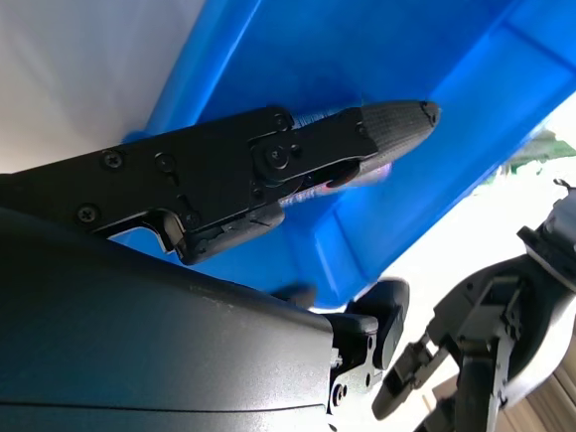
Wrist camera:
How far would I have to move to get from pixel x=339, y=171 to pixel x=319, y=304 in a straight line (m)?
About 0.173 meters
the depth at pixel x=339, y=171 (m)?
About 0.098 meters
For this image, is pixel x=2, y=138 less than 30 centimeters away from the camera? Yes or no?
Yes
